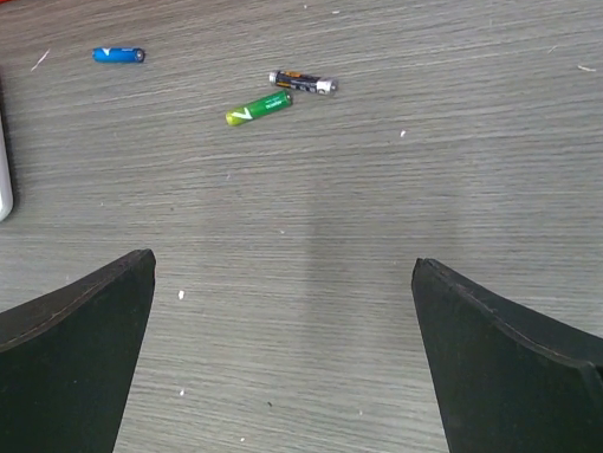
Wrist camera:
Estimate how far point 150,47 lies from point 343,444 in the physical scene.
~12 inches.
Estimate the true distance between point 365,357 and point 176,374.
~5 inches.
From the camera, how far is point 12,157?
~15 inches.
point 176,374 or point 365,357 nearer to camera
Point 365,357.
